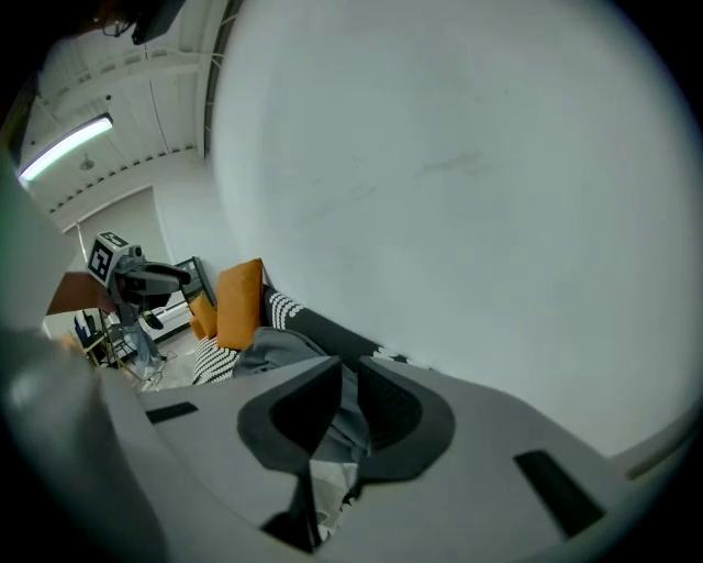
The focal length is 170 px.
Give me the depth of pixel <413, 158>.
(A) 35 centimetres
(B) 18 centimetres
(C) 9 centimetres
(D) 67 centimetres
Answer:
B
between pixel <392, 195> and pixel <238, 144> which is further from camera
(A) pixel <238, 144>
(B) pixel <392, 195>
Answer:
A
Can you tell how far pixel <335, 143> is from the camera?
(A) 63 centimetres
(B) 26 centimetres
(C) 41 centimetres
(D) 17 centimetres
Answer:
B
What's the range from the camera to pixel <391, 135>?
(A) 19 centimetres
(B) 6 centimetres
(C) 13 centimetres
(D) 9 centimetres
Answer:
A
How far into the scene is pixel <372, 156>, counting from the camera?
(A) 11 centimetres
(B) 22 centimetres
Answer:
B
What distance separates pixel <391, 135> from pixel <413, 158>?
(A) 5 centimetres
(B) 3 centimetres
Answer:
A
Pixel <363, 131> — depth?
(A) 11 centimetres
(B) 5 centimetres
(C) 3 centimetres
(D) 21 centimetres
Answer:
D
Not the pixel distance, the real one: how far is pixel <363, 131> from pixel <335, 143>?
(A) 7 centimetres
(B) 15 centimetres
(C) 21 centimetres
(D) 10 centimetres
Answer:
A
